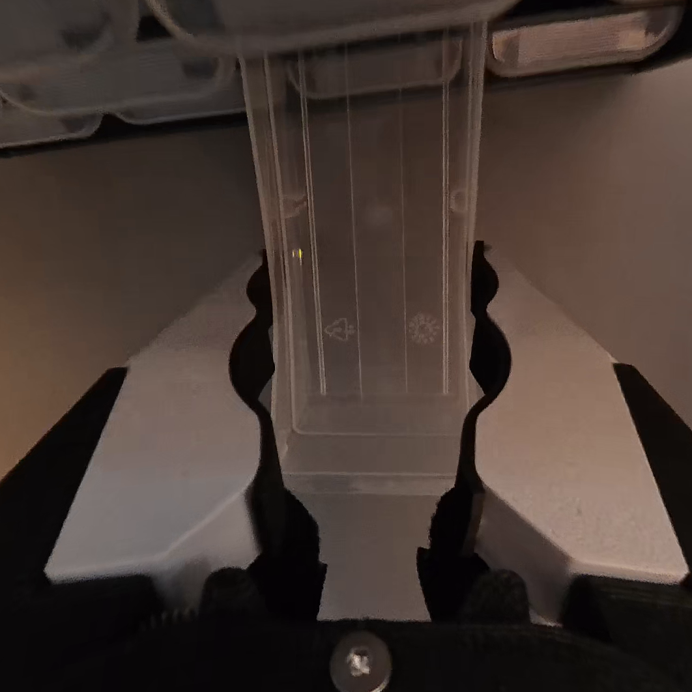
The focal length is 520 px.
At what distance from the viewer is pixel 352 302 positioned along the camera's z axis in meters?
0.161

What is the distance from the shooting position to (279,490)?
0.083 metres

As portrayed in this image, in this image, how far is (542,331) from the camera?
0.098 m

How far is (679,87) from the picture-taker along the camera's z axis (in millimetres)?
188

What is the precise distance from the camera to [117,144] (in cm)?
22.1

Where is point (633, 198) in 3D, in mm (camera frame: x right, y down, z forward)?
(119, -62, 205)

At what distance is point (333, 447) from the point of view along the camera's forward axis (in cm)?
15.7

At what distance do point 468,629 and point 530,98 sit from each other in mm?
200

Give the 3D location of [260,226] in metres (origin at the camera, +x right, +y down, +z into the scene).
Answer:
(-0.037, -0.054, 0.228)

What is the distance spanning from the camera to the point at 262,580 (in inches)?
11.09

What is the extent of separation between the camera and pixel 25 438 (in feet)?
0.923
